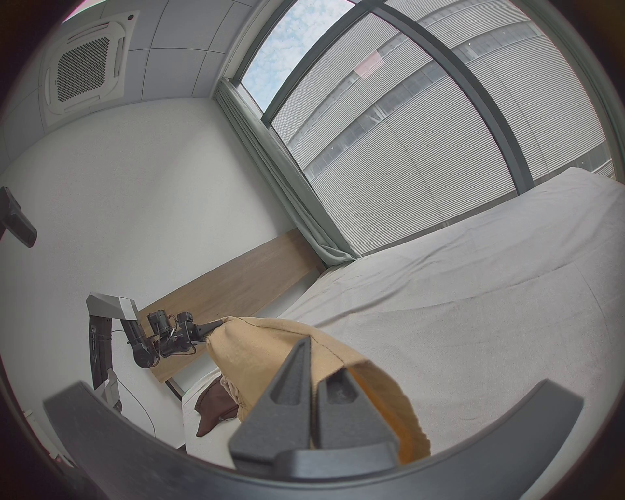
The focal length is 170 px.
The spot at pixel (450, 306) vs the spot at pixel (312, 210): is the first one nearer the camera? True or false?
True
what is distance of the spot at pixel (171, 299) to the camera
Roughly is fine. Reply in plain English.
It's about 767mm away.
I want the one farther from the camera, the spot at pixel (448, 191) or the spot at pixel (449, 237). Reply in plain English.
The spot at pixel (448, 191) is deeper.
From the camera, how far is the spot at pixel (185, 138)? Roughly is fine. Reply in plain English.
1154mm from the camera.
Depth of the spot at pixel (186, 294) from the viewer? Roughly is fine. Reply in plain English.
That's 827mm.
